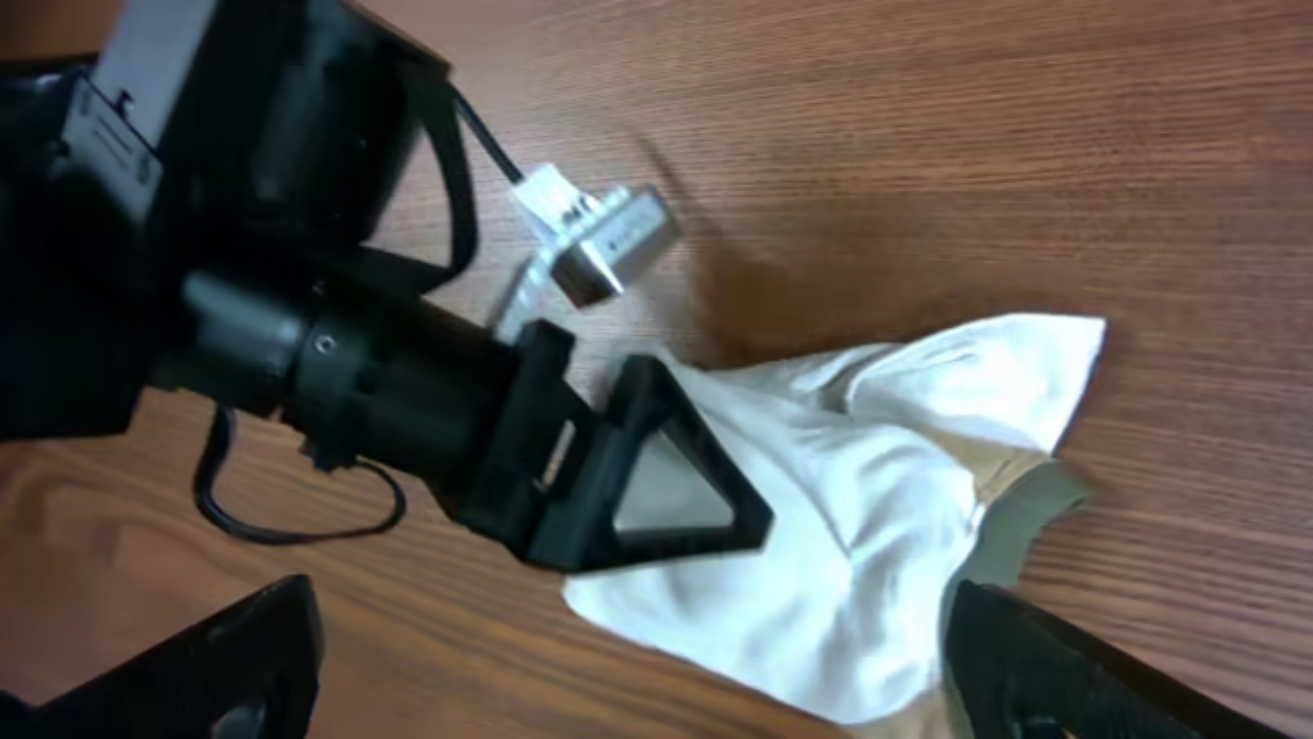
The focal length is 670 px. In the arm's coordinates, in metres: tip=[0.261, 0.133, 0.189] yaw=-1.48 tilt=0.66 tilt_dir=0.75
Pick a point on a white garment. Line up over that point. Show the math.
White garment: pixel (883, 438)
Spot straight below the gripper: (850, 492)
Gap right in the picture ≈ 0.012 m
Gap up in the picture ≈ 0.021 m
Picture right, in the arm's axes = (cos(yaw), sin(yaw)) = (cos(-1.48), sin(-1.48)) = (0.091, -0.996)
Picture up, in the arm's axes = (-sin(yaw), cos(yaw)) = (0.996, 0.091)
Move = gap right × picture right + gap up × picture up = 0.012 × (0.091, -0.996) + 0.021 × (0.996, 0.091) = (0.022, -0.010) m
New position = tip + move = (0.261, 0.133) + (0.022, -0.010) = (0.283, 0.123) m
Length of the move = √(0.022² + (-0.010)²) = 0.024 m
Lined up before the move (within 0.02 m)? 0.024 ≥ 0.02, so no
